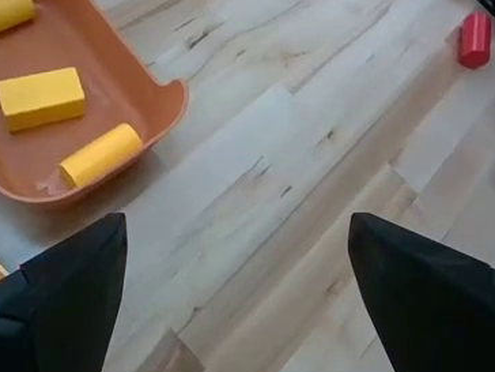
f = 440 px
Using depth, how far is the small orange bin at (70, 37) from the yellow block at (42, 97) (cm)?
7.9
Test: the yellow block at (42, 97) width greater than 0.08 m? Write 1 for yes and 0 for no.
0
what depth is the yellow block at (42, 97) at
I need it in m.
0.330
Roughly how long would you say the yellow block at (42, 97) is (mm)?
60
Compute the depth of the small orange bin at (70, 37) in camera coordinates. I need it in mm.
382
